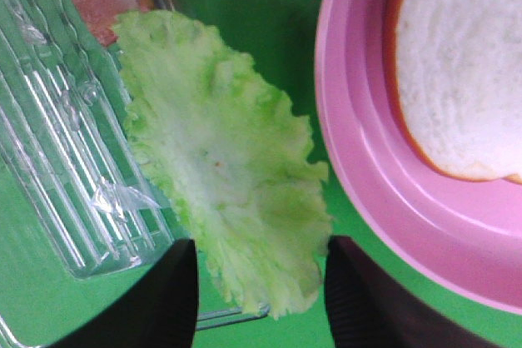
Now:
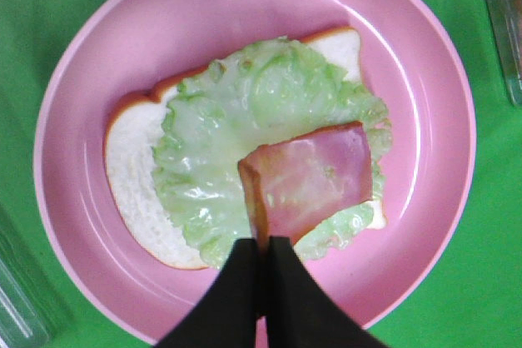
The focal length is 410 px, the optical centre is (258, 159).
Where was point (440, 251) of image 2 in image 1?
out of view
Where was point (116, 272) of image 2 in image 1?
[370, 164]
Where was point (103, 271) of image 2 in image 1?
[359, 159]
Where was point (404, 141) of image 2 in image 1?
out of view
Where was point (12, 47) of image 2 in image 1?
out of view
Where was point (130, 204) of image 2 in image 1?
[415, 76]
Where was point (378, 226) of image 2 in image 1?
out of view
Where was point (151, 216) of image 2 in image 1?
[439, 95]
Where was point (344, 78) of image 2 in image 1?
out of view
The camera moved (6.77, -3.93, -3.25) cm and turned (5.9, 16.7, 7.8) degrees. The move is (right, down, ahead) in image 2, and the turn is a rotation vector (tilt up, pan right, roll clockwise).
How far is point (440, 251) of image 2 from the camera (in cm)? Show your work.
Match in image 1: out of view, so can't triangulate
Depth by eye ≈ 22.5 cm
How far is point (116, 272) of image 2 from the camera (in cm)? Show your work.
Match in image 1: (370, 164)
Lens distortion: small
Corrected for the turn = (370, 164) rotated by (-5.9, -16.7, -7.8) degrees = (251, 199)
Shift in x = 251 - 116 = 135 px
Pixels from centre = 251 - 258 = -7 px
Depth = (focal length · move right - pixels from centre · move ahead) / shift = (410 · 6.77 - (-7) · (-3.25)) / 135 = (2775.7 - 22.75) / 135 = 2752.95 / 135 = 20.4 cm
